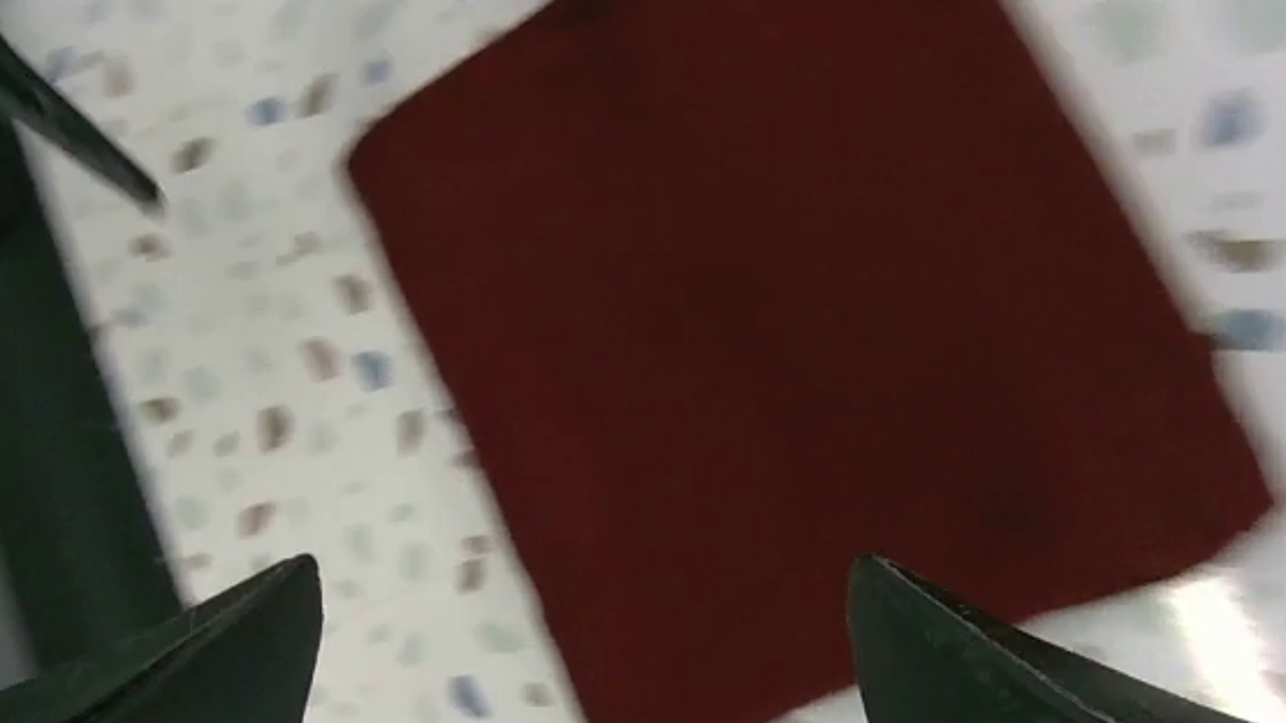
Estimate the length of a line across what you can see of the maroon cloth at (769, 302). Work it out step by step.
Actual size ≈ 21.5 cm
Endpoints: (470, 432), (1091, 164)
Apparent size = √((1091 − 470)² + (432 − 164)²) = 676 px
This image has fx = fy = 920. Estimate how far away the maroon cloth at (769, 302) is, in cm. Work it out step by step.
Distance = focal length × actual size ÷ apparent size = 920 × 21.5 ÷ 676 = 29.3 cm
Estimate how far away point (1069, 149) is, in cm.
25.1
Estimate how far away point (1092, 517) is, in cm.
25.0
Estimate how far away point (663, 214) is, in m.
0.299
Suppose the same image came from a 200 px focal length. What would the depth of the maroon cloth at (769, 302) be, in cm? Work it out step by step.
Distance = focal length × actual size ÷ apparent size = 200 × 21.5 ÷ 676 = 6.4 cm
